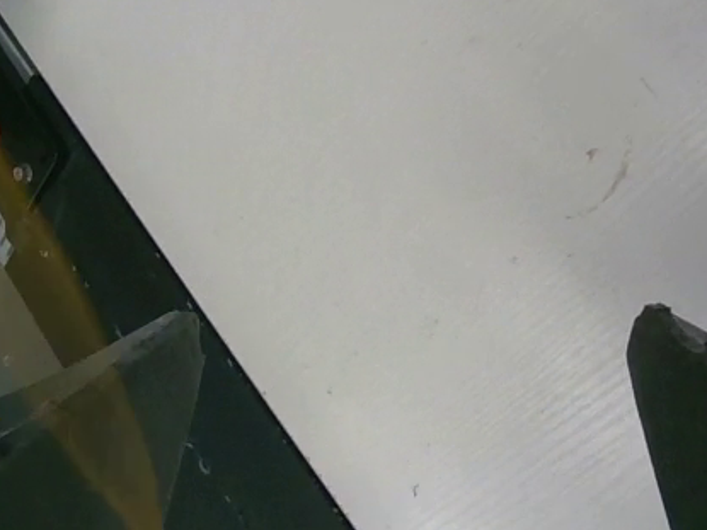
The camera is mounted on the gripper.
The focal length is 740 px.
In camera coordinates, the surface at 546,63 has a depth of 315mm.
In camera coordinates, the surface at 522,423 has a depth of 344mm.
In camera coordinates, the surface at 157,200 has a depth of 461mm.
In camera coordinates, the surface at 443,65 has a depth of 343mm.
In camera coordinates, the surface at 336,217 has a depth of 388mm.
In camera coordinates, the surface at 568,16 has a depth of 306mm.
